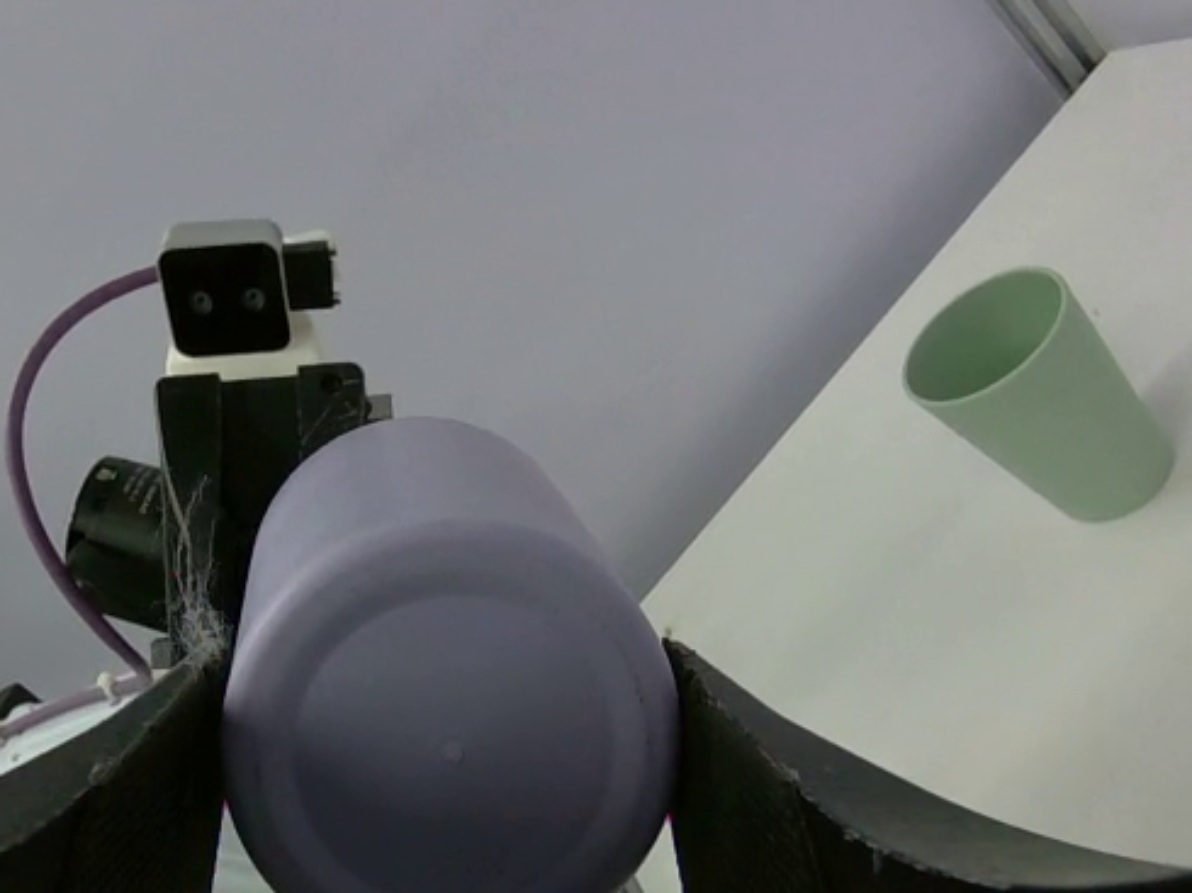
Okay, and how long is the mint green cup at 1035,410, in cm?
14.1 centimetres
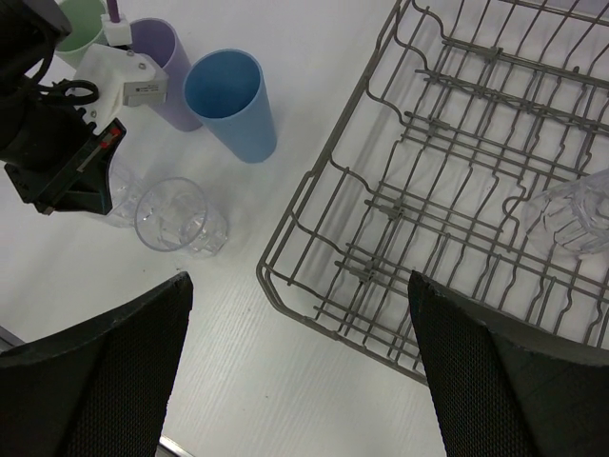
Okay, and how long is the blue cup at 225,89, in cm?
12.5 centimetres
